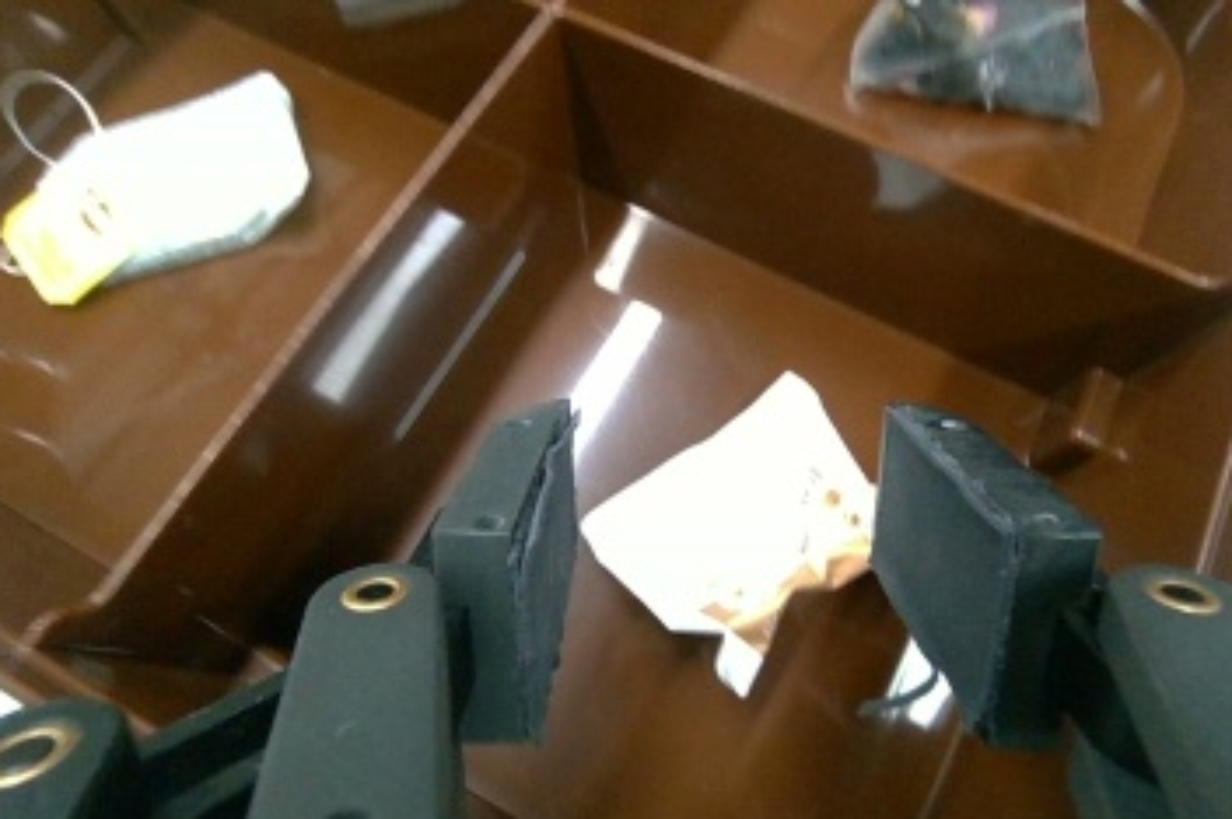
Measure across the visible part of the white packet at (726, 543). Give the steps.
True span: about 4.9 cm
Edges: (654, 616), (837, 432)
Span in pixels = sqrt((837 - 654)^2 + (616 - 432)^2) = 260 px
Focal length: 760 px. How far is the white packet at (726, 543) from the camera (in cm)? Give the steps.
Depth = focal length * true span / span in pixels = 760 * 4.9 / 260 = 14.3 cm
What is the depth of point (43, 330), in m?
0.163
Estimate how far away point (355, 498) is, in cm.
14.5
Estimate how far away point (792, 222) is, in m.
0.151
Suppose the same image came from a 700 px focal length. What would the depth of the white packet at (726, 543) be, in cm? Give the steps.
Depth = focal length * true span / span in pixels = 700 * 4.9 / 260 = 13.2 cm
